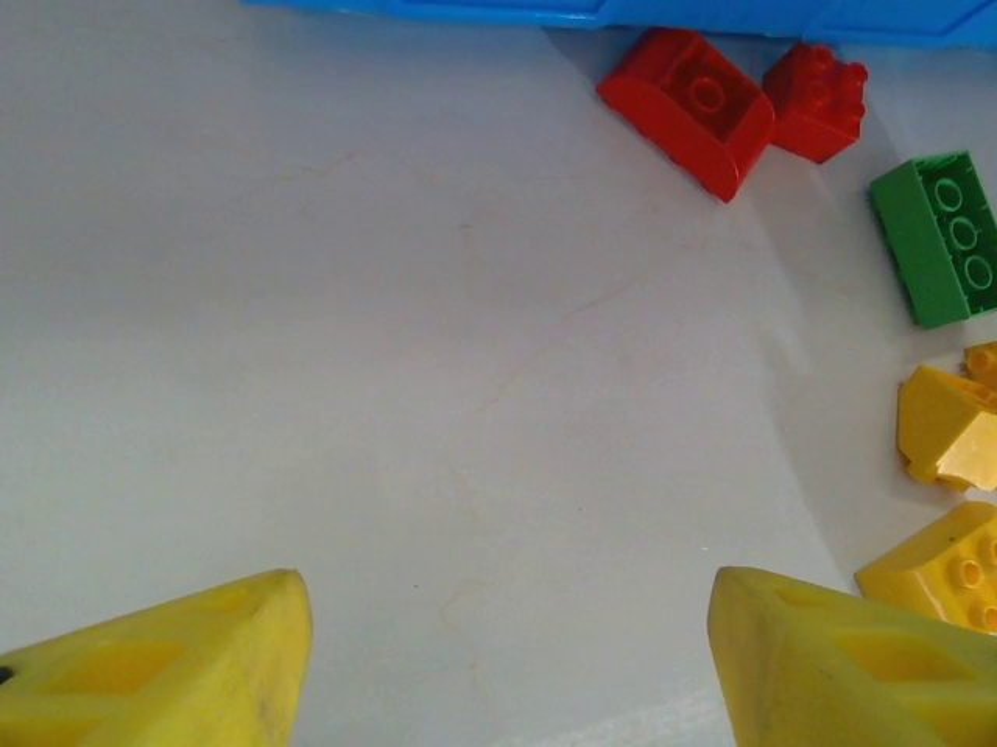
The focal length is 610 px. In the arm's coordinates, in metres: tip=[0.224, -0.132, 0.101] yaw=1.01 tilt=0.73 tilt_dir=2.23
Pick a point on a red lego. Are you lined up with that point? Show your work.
Red lego: pixel (676, 89)
Spot straight below the gripper: (418, 560)
Error right in the image ≈ 0.081 m
Error up in the image ≈ 0.155 m
Image right, in the arm's axes = (cos(yaw), sin(yaw)) = (cos(1.01), sin(1.01)) = (0.532, 0.847)
Image up, in the arm's axes = (-sin(yaw), cos(yaw)) = (-0.847, 0.532)
Move = error right · image right + error up · image up = 0.081 · (0.532, 0.847) + 0.155 · (-0.847, 0.532) = (-0.088, 0.151) m
Goal = tip + move = (0.224, -0.132) + (-0.088, 0.151) = (0.136, 0.019) m
Distance to move = √((-0.088)² + 0.151²) = 0.175 m
Lined up (within 0.02 m)? 0.175 ≥ 0.02, so no
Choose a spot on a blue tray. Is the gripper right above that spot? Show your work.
Blue tray: pixel (880, 22)
Spot straight below the gripper: (418, 560)
Error right in the image ≈ 0.162 m
Error up in the image ≈ 0.190 m
Image right, in the arm's axes = (cos(yaw), sin(yaw)) = (cos(1.01), sin(1.01)) = (0.532, 0.847)
Image up, in the arm's axes = (-sin(yaw), cos(yaw)) = (-0.847, 0.532)
Move = error right · image right + error up · image up = 0.162 · (0.532, 0.847) + 0.190 · (-0.847, 0.532) = (-0.075, 0.238) m
Goal = tip + move = (0.224, -0.132) + (-0.075, 0.238) = (0.149, 0.106) m
Distance to move = √((-0.075)² + 0.238²) = 0.250 m
Lined up (within 0.02 m)? 0.250 ≥ 0.02, so no
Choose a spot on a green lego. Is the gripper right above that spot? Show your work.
Green lego: pixel (932, 209)
Spot straight below the gripper: (418, 560)
Error right in the image ≈ 0.190 m
Error up in the image ≈ 0.125 m
Image right, in the arm's axes = (cos(yaw), sin(yaw)) = (cos(1.01), sin(1.01)) = (0.532, 0.847)
Image up, in the arm's axes = (-sin(yaw), cos(yaw)) = (-0.847, 0.532)
Move = error right · image right + error up · image up = 0.190 · (0.532, 0.847) + 0.125 · (-0.847, 0.532) = (-0.005, 0.227) m
Goal = tip + move = (0.224, -0.132) + (-0.005, 0.227) = (0.219, 0.095) m
Distance to move = √((-0.005)² + 0.227²) = 0.227 m
Lined up (within 0.02 m)? 0.227 ≥ 0.02, so no
